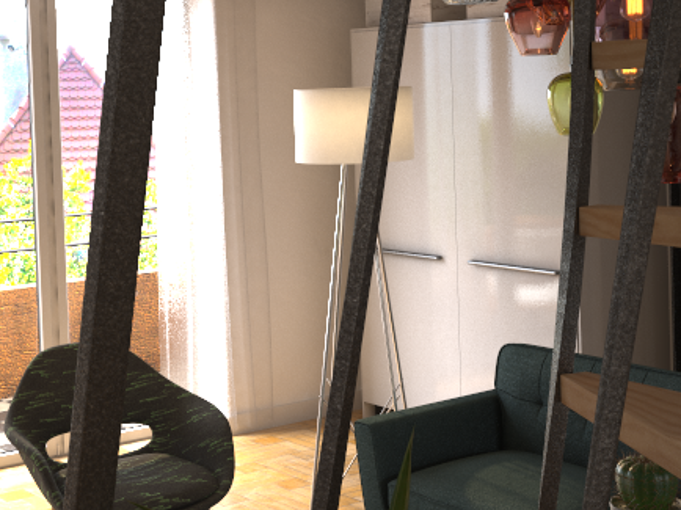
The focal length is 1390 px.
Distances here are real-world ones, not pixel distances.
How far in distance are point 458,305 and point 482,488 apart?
2139mm

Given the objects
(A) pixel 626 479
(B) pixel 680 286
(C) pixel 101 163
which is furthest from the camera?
(B) pixel 680 286

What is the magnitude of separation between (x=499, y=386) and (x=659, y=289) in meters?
1.46

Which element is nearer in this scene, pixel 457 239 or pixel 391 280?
pixel 457 239

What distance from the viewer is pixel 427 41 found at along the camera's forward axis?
6.53 m

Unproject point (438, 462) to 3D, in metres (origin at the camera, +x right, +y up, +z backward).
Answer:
(0.34, -0.71, -4.93)

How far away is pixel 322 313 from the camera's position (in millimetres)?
7298

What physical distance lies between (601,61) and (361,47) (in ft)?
16.6

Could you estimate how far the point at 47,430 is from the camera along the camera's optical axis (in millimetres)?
4839

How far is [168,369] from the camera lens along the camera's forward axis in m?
6.70

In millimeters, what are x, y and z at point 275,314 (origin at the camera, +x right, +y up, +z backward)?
(-333, -299, -7115)

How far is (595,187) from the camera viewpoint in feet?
19.6

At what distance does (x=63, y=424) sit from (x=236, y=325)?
210 cm

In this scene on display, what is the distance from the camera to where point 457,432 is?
500 centimetres

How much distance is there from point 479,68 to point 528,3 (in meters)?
3.26

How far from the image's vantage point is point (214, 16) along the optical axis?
263 inches

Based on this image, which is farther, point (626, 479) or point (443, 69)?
point (443, 69)

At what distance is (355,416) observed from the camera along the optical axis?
733cm

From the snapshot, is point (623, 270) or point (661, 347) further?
point (661, 347)

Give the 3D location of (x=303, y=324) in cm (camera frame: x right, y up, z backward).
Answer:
(-19, -35, -723)

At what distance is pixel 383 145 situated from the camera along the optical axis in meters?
0.99

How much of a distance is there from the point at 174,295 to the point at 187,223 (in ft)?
1.16

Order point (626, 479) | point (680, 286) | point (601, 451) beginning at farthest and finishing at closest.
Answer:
point (680, 286)
point (626, 479)
point (601, 451)
